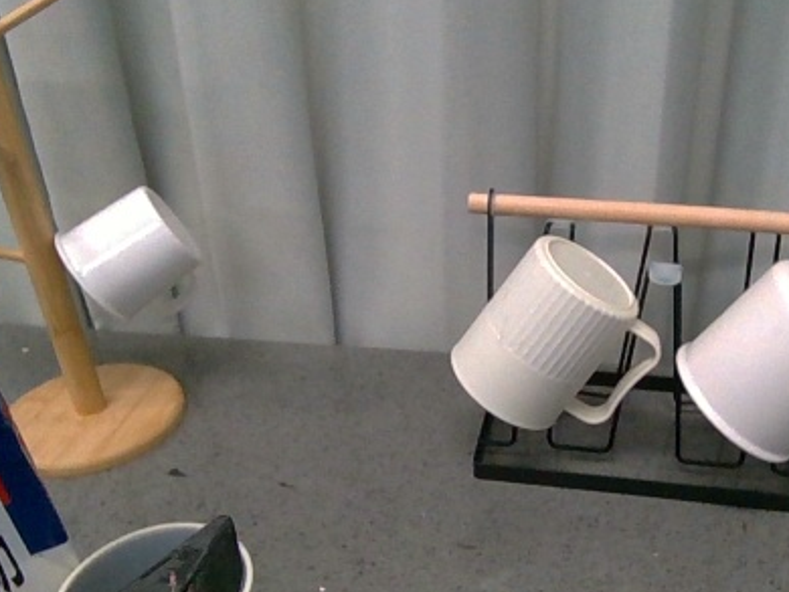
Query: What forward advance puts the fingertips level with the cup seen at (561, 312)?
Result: 333mm
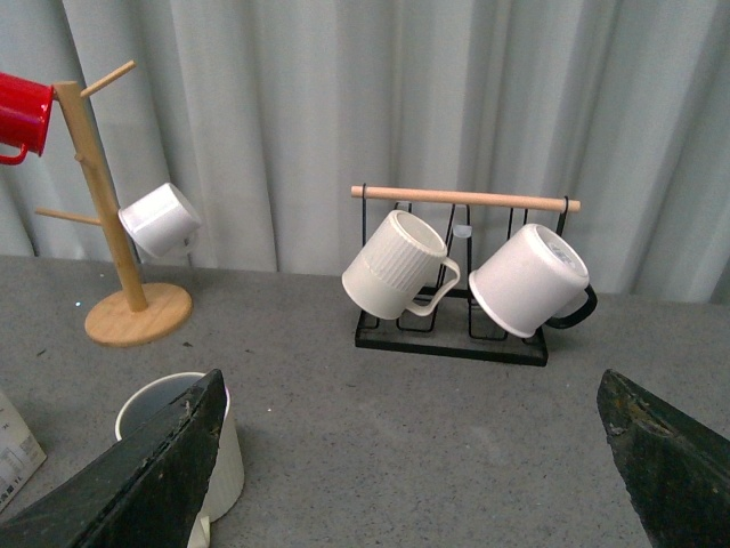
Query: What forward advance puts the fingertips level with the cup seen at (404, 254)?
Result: 332mm
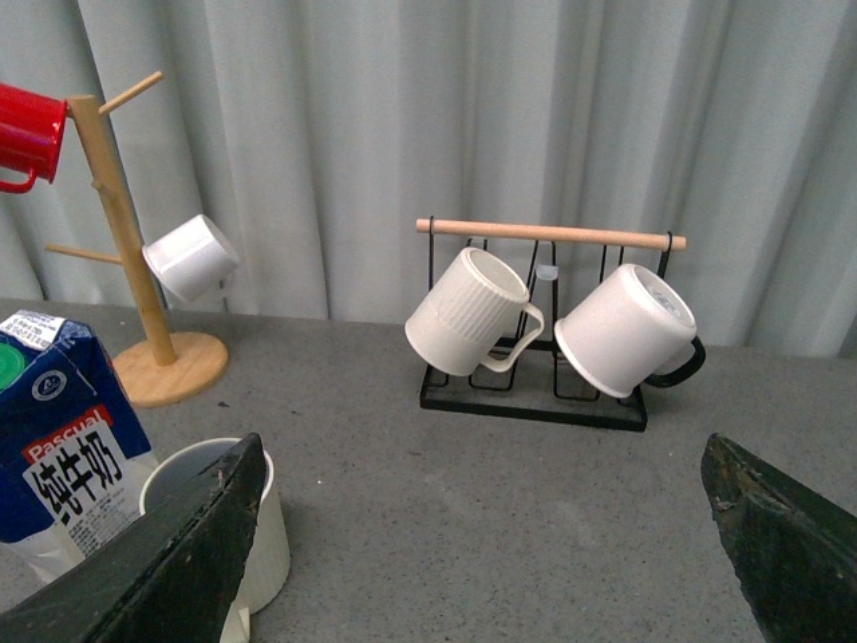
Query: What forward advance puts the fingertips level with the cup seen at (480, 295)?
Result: 332mm
